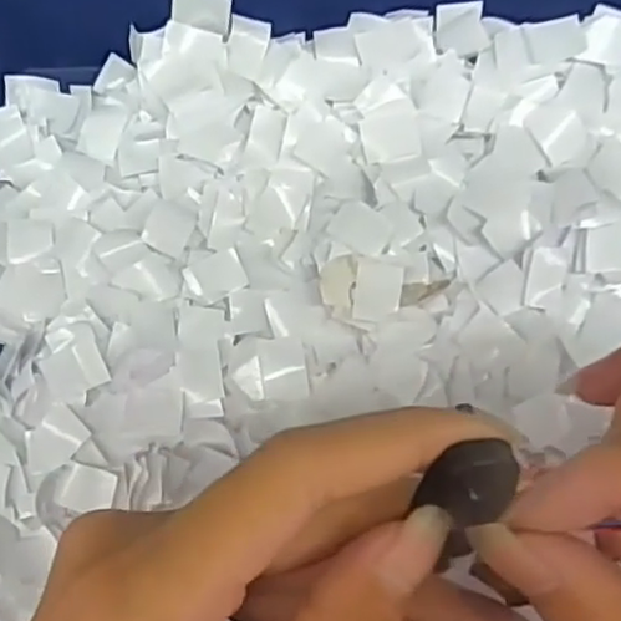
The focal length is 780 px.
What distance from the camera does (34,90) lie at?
27.6 cm

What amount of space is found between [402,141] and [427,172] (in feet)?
0.046

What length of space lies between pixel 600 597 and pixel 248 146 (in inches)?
7.02

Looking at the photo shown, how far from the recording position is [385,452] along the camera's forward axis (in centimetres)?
15.0

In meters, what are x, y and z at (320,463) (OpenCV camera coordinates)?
(0.001, 0.029, 0.144)

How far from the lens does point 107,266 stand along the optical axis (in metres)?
0.256

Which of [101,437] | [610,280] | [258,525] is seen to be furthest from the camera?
[610,280]

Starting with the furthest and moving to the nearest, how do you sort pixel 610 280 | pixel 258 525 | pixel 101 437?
pixel 610 280 → pixel 101 437 → pixel 258 525

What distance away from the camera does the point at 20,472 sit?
24.4 centimetres

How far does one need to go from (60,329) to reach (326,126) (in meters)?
0.114

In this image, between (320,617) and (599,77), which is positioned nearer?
(320,617)

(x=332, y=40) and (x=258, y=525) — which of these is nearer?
(x=258, y=525)

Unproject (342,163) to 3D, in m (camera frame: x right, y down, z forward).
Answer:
(0.010, -0.050, 0.274)

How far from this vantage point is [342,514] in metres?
0.161

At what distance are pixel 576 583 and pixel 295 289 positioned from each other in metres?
0.138

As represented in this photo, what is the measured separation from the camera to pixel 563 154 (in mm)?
279

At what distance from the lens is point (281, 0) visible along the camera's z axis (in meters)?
0.269

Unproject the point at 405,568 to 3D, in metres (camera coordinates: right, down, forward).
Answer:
(0.018, 0.050, 0.150)

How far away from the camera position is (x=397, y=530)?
0.496ft

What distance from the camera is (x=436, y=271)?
0.885ft

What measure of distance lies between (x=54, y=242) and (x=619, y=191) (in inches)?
7.55

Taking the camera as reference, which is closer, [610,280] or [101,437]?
[101,437]

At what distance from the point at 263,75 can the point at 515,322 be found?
4.74 inches
